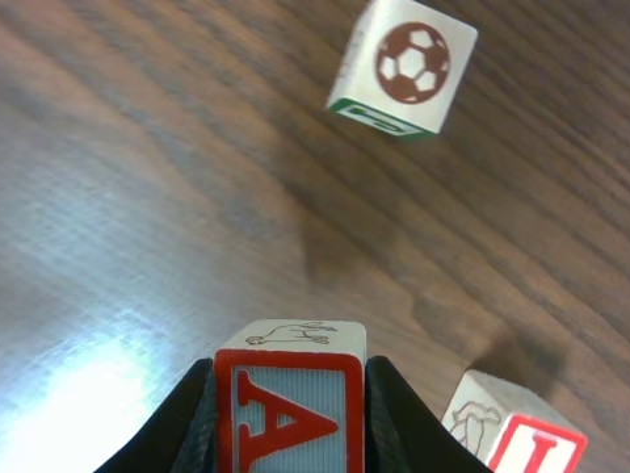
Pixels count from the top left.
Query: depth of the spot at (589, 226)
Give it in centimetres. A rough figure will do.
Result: I'd estimate 17 centimetres.
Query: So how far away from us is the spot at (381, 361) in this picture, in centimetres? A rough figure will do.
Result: 9 centimetres from the camera.
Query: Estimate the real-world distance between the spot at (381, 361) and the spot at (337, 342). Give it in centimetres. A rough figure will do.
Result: The distance is about 1 centimetre.
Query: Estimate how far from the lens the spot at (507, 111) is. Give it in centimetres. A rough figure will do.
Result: Roughly 16 centimetres.
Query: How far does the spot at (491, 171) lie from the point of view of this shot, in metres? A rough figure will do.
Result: Estimated at 0.16 metres.
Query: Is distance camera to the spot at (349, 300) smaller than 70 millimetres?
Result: no
